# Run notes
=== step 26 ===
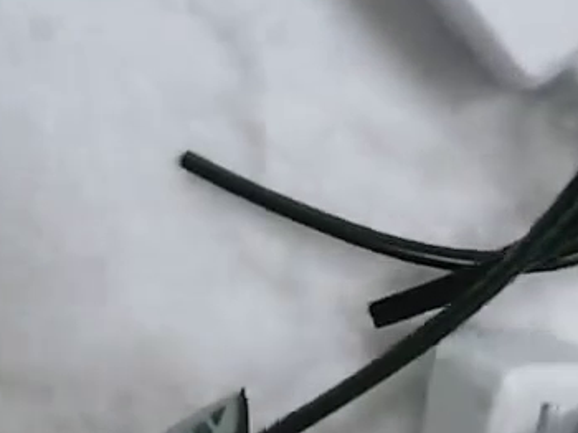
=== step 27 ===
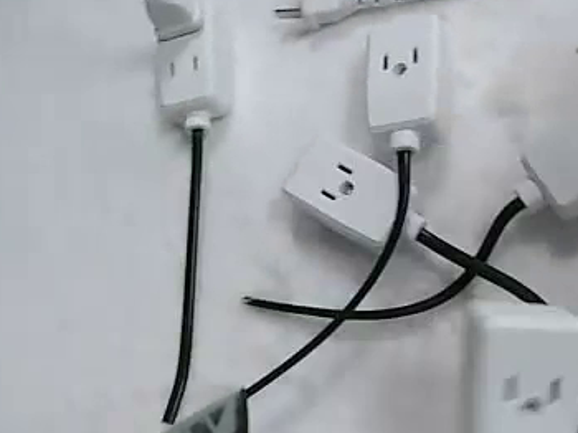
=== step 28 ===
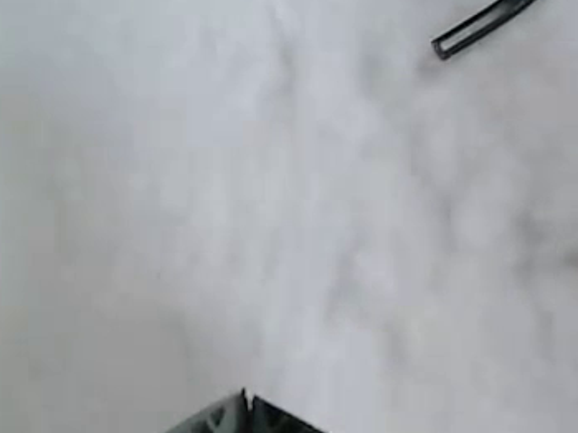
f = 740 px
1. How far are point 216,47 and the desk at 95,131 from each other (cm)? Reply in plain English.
Around 3.8 cm, point to point.
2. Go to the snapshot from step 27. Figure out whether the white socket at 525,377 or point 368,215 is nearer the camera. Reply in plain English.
The white socket at 525,377 sits closer.
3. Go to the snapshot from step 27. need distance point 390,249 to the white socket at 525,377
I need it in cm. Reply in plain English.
approx 10.0 cm
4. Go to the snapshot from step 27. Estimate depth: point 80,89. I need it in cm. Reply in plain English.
Maybe 38.3 cm.
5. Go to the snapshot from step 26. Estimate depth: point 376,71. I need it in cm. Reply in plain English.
Roughly 14.3 cm.
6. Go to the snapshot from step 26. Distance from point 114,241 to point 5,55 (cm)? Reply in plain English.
Roughly 4.5 cm.
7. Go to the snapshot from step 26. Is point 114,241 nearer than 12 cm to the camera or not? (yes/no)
no
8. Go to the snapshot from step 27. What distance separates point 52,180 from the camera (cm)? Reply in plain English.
Point 52,180 sits about 37.4 cm away.
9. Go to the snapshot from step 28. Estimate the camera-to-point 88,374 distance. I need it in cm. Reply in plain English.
I'd say 17.8 cm.
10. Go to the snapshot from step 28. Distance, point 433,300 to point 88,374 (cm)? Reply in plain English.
About 8.4 cm, straight-line.
